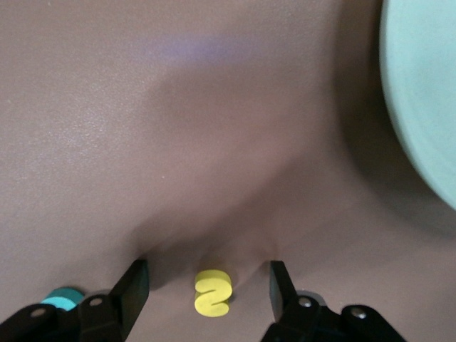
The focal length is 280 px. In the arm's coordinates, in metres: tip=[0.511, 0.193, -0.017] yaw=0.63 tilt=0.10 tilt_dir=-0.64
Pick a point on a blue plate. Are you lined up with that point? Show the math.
Blue plate: pixel (418, 28)
Where the gripper would land: (211, 272)
Error right in the picture ~ 0.098 m
Error up in the picture ~ 0.129 m
Picture right, in the arm's axes = (cos(yaw), sin(yaw)) = (cos(0.63), sin(0.63)) = (0.808, 0.589)
Picture up, in the arm's axes = (-sin(yaw), cos(yaw)) = (-0.589, 0.808)
Move = error right * picture right + error up * picture up = 0.098 * (0.808, 0.589) + 0.129 * (-0.589, 0.808) = (0.003, 0.162) m
New position = tip + move = (0.511, 0.193) + (0.003, 0.162) = (0.514, 0.355) m
Distance to move = sqrt(0.003**2 + 0.162**2) = 0.162 m
Lined up (within 0.02 m)? 0.162 >= 0.02, so no
